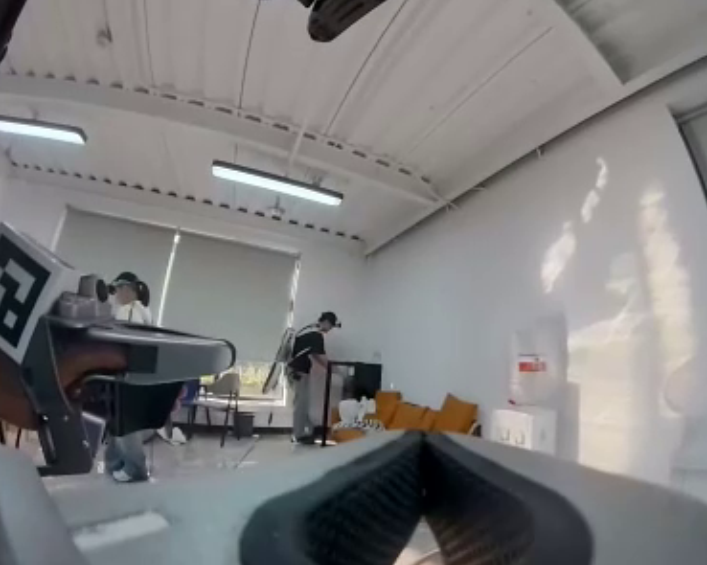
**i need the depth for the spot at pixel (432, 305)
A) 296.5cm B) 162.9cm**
A

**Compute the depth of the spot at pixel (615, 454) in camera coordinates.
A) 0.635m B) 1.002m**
B

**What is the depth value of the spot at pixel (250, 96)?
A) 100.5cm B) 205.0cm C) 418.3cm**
B

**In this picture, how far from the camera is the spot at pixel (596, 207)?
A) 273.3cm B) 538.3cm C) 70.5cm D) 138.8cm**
D

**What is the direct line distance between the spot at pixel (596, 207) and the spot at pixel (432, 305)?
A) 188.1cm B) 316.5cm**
A

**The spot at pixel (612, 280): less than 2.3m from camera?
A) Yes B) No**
A

